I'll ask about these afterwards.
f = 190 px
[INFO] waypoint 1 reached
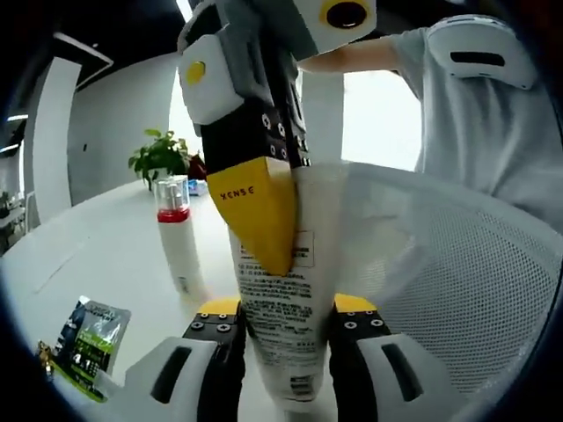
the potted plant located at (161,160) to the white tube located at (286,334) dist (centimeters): 97.7
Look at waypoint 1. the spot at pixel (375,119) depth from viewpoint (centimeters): 235.7
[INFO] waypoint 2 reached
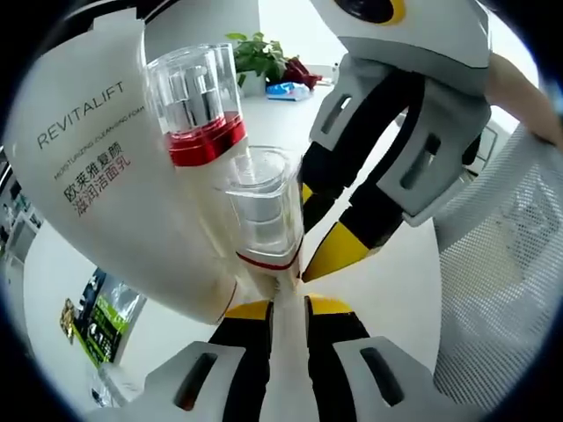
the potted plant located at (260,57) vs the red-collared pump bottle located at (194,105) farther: potted plant
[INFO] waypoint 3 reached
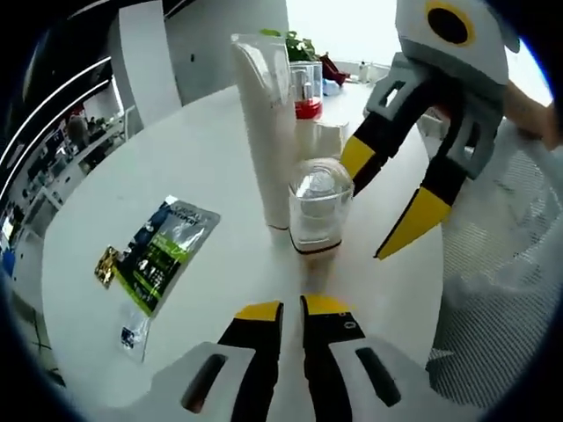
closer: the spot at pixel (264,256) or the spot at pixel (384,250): spot at pixel (384,250)
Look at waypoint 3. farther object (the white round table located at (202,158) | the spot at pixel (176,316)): white round table located at (202,158)
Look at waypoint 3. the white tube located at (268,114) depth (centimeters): 9.5
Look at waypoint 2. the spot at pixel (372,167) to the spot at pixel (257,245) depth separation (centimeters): 19.8
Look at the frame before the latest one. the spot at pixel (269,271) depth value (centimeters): 8.2
